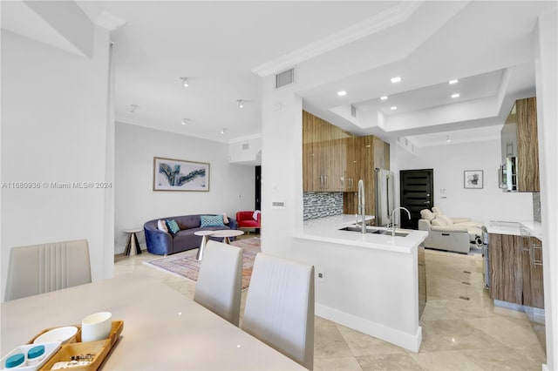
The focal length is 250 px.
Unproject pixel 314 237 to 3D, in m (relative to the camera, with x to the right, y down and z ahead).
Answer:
(0.36, 0.54, 2.58)

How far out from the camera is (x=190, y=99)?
418cm

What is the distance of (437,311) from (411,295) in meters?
1.05

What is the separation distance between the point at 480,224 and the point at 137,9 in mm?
8071

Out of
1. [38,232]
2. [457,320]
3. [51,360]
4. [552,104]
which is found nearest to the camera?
[51,360]

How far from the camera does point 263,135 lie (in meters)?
3.06

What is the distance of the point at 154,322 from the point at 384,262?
6.01ft

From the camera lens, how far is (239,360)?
33.6 inches

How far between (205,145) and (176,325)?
6.33m

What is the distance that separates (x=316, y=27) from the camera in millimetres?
2281

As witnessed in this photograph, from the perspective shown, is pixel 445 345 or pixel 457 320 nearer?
pixel 445 345

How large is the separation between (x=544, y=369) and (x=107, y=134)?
3.85m

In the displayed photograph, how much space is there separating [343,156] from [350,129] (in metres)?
0.58

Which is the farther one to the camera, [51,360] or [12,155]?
[12,155]

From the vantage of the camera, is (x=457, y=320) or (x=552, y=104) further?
(x=457, y=320)

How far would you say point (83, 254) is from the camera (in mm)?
1733

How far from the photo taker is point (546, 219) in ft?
5.35

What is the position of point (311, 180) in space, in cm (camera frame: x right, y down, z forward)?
(44, -6, 337)

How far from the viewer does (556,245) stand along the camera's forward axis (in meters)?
1.57

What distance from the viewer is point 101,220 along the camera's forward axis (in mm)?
2191

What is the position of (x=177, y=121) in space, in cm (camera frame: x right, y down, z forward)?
(-225, -142, 552)

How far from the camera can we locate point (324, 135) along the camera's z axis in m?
3.76

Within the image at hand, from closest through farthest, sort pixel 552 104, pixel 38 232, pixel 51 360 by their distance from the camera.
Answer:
pixel 51 360
pixel 552 104
pixel 38 232
